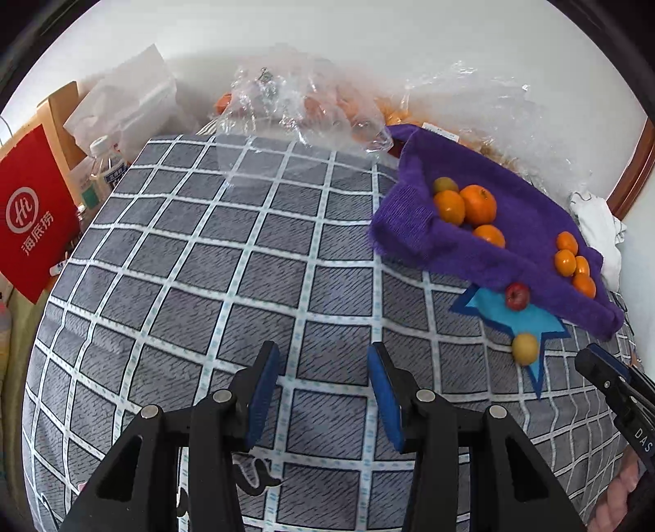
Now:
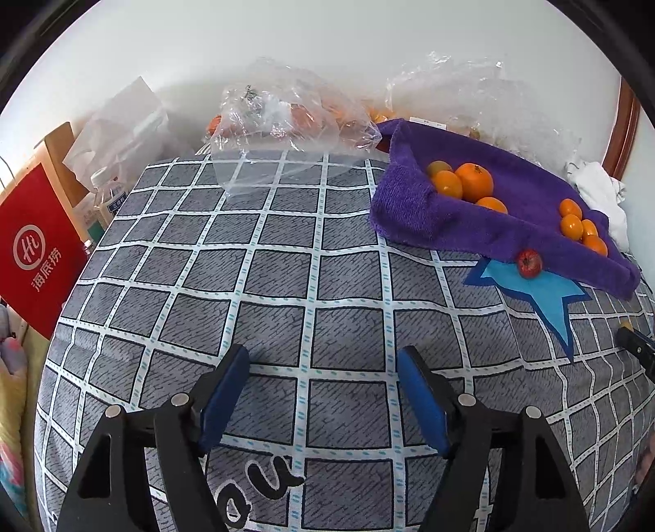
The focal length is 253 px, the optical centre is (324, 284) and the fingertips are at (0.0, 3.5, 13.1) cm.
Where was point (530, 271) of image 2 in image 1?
[516, 305]
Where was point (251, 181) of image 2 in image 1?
[254, 173]
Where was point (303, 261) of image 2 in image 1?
[298, 269]
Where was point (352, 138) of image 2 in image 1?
[362, 140]
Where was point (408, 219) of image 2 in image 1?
[406, 239]
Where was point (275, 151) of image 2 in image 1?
[282, 142]
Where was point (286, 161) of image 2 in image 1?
[292, 155]
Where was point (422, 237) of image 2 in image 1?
[417, 258]
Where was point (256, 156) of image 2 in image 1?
[262, 145]
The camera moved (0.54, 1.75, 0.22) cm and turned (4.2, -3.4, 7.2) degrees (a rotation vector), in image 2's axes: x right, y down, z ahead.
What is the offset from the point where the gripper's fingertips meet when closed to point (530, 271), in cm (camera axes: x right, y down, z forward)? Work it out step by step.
Match in image 1: (516, 305)
Lens distortion: too large to triangulate
Estimated depth ~ 14.6 cm
Right of the camera ~ 16.0 cm
Down from the camera ~ -1.0 cm
Offset = (right, down, depth) - fingertips = (16.0, -1.0, 14.6) - (0.0, 3.5, 13.1) = (16.0, -4.5, 1.5) cm
Would the fingertips close on that exact spot? no
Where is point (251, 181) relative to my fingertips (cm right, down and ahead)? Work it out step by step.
Match in image 1: (254, 173)
Lens distortion: large, but it mostly cancels out here
Corrected for the turn = (254, 173) rotated by (-4.2, 3.4, -7.2) degrees = (260, 204)
Parallax in y = 204 - 181 = 23 px
Pixels from centre = 204 - 284 = -80 px
Depth = (focal length * move down - pixels from centre * move ahead) / parallax = (253 * 1.75 - (-80) * 0.22) / 23 = (442.75 - (-17.6)) / 23 = 460.35 / 23 = 20.0 cm
Right of the camera ~ -6.3 cm
Down from the camera ~ -8.9 cm
Offset = (right, down, depth) - fingertips = (-6.3, -8.9, 20.0) - (0.0, 3.5, 13.1) = (-6.3, -12.4, 6.9) cm
Would the fingertips close on that exact spot? no
